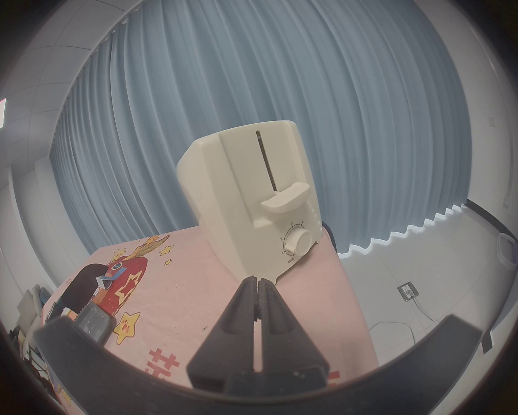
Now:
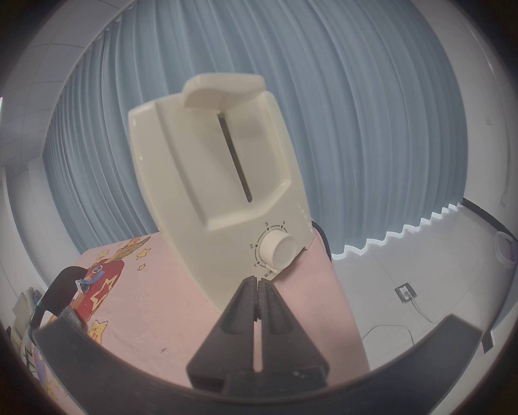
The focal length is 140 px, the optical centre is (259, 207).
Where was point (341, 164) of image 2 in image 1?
[347, 166]
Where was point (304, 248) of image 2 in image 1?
[316, 242]
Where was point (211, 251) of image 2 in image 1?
[255, 242]
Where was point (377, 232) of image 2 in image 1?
[381, 232]
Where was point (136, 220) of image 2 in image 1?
[147, 219]
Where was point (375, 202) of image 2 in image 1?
[379, 203]
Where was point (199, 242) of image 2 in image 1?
[247, 235]
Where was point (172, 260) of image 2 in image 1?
[199, 254]
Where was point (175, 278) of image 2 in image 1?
[206, 269]
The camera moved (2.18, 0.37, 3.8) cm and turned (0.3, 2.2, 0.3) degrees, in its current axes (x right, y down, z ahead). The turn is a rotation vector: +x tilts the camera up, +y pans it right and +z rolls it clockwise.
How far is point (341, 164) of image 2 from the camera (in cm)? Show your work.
In image 1: (347, 166)
Lens distortion: too large to triangulate
Estimated depth ≈ 71.4 cm
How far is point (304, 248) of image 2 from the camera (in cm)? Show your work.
In image 1: (316, 242)
Lens distortion: small
Without the rotation = (316, 242) rotated by (-0.3, -2.2, -0.3) degrees = (310, 242)
Parallax in x = 310 - 304 = 6 px, too small to triangulate
Estimated depth ≈ 14.3 cm
